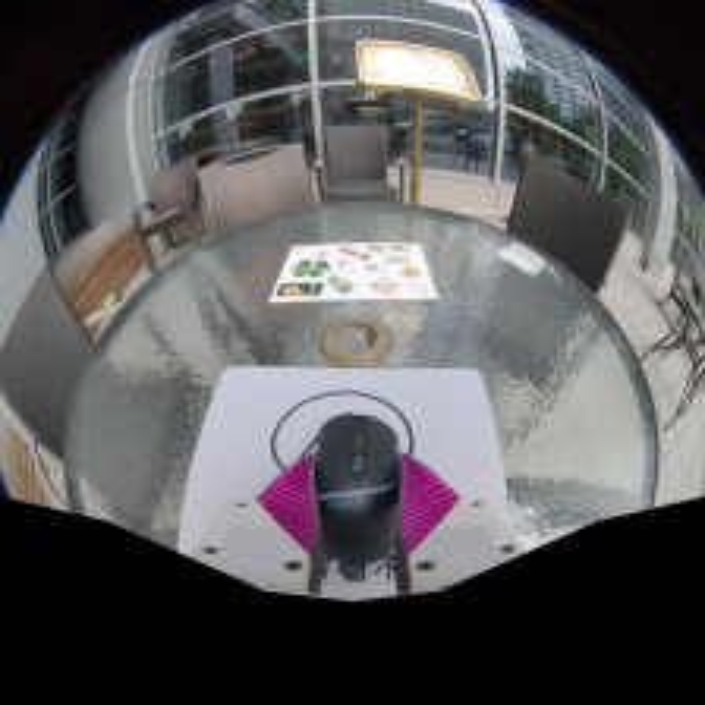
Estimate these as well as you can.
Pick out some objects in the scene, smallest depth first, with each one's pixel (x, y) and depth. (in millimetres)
1. beige tape roll: [379, 332]; 297 mm
2. sticker sheet: [354, 272]; 383 mm
3. brown wicker chair: [256, 184]; 1005 mm
4. brown wicker chair: [357, 155]; 1933 mm
5. brown wicker chair: [174, 203]; 2044 mm

